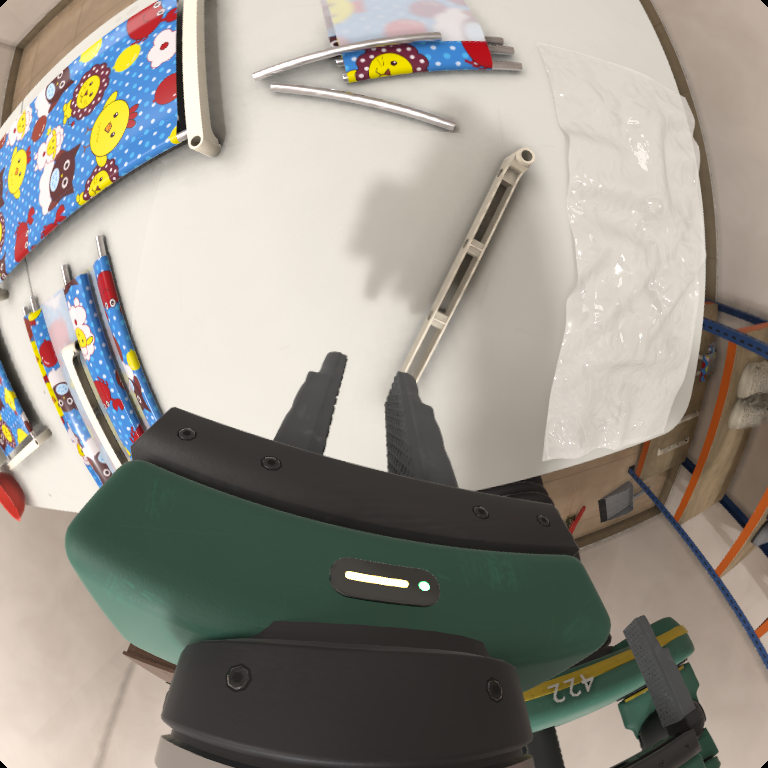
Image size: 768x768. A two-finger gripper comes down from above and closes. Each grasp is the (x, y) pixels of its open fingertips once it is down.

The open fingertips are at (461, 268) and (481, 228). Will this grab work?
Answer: No

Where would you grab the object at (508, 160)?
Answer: [[444, 253], [483, 273]]

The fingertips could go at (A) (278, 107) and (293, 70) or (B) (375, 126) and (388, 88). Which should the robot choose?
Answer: B

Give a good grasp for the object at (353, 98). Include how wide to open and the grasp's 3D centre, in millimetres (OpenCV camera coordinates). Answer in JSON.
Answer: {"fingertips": [[355, 115], [366, 88]], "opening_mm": 30, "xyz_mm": [-19, -240, 202]}

